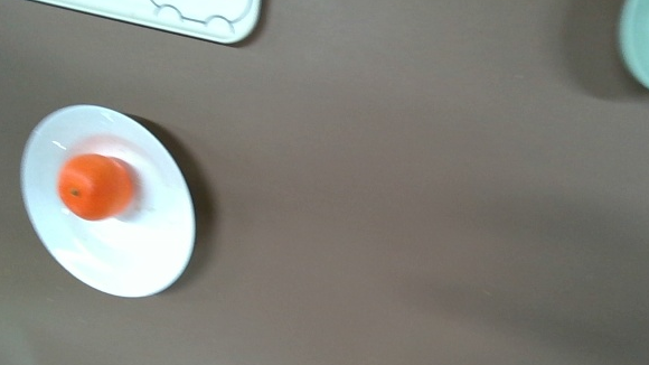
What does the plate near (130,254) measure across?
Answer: ~22.9 centimetres
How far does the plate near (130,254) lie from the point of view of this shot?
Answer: ~54.1 centimetres
